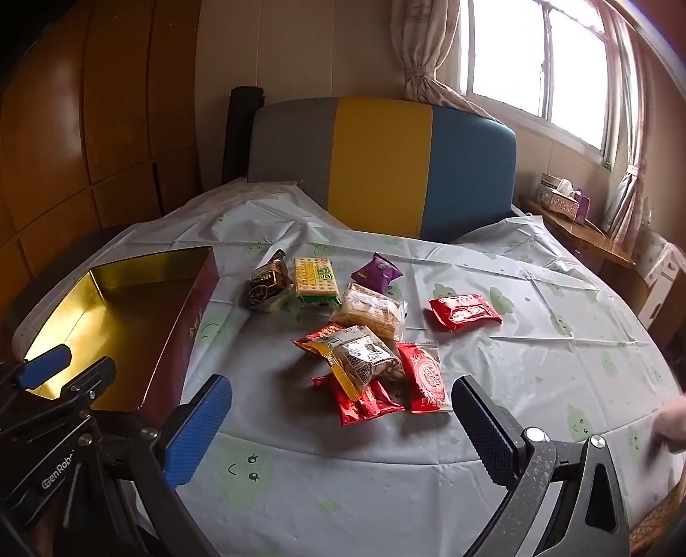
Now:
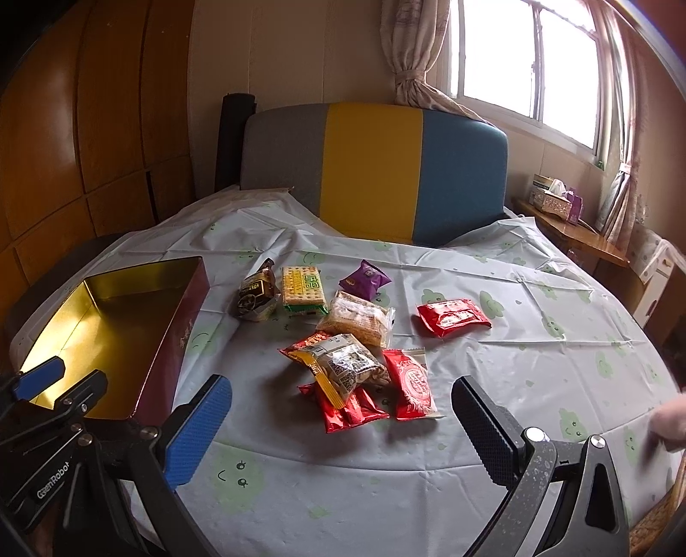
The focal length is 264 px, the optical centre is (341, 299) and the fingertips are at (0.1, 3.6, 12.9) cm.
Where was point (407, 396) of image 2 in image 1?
[422, 389]
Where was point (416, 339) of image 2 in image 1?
[429, 333]
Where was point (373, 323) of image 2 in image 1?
[386, 316]
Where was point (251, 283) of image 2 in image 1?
[262, 273]
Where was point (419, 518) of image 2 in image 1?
[431, 512]
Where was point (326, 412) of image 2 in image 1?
[341, 404]
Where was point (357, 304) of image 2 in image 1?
[370, 296]
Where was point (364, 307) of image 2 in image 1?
[377, 299]
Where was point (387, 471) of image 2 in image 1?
[400, 465]
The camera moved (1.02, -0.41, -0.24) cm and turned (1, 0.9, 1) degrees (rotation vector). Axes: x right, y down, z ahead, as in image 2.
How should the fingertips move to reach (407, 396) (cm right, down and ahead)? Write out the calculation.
Same point in image 1: (422, 389)
Lens distortion: too large to triangulate
Depth by eye ~ 22.1 cm
Right of the camera ~ 6.0 cm
Down from the camera ~ 8.7 cm
Offset = (right, down, depth) - fingertips = (6.0, 8.7, 22.1) - (0.1, 3.6, 12.9) = (5.9, 5.1, 9.2) cm
If I closed now, would that point be between the fingertips? no
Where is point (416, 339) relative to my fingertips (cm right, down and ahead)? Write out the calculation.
Same point in image 1: (429, 333)
Lens distortion: small
With the camera's turn undone = (429, 333) rotated by (-1, -0.9, -1) degrees = (425, 336)
Disparity in x = 425 - 416 = 9 px, too small to triangulate
Depth by eye ~ 30.5 cm
Right of the camera ~ 9.1 cm
Down from the camera ~ 4.8 cm
Offset = (right, down, depth) - fingertips = (9.1, 4.8, 30.5) - (0.1, 3.6, 12.9) = (9.0, 1.2, 17.6) cm
If I closed now, would that point be between the fingertips? no
